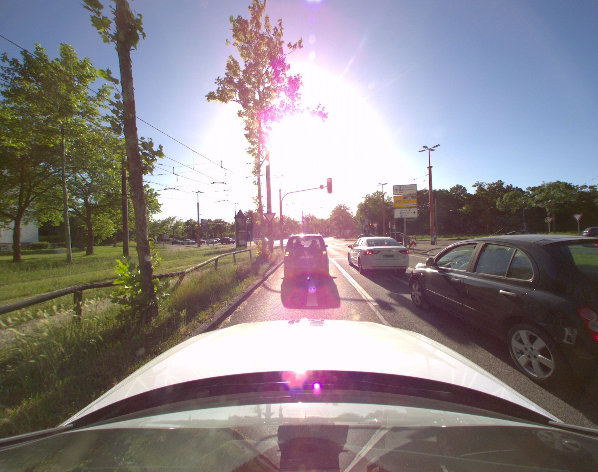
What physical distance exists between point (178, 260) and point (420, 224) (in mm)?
65045

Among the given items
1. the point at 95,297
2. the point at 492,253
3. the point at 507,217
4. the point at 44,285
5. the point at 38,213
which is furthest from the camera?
the point at 507,217

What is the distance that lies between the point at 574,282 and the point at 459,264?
1.43m

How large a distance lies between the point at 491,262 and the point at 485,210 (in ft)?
249

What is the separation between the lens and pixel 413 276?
504 cm

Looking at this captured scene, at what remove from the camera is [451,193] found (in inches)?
2461

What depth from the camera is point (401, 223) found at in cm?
6787

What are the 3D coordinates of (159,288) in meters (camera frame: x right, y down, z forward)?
(-2.51, 0.93, 3.90)

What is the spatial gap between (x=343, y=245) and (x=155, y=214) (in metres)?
26.9

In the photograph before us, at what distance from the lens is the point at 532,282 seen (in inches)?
95.3

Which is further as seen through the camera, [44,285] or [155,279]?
[44,285]

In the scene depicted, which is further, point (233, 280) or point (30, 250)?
point (30, 250)

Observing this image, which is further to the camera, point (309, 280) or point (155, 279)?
point (309, 280)

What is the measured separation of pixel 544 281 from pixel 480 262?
2.94ft

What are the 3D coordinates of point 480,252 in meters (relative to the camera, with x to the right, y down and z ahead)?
(2.56, 0.25, 3.22)

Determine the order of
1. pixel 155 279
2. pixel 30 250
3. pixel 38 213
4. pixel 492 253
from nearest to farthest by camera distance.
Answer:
pixel 492 253
pixel 155 279
pixel 38 213
pixel 30 250

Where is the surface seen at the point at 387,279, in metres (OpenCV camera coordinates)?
(2.83, 1.50, 7.55)

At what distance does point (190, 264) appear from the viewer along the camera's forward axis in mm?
13275

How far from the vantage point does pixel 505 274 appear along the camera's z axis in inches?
125

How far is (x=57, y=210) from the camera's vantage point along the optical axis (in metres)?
27.8

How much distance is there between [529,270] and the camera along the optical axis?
2.48 m

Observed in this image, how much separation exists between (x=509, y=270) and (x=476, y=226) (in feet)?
237

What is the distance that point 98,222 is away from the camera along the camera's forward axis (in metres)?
28.1
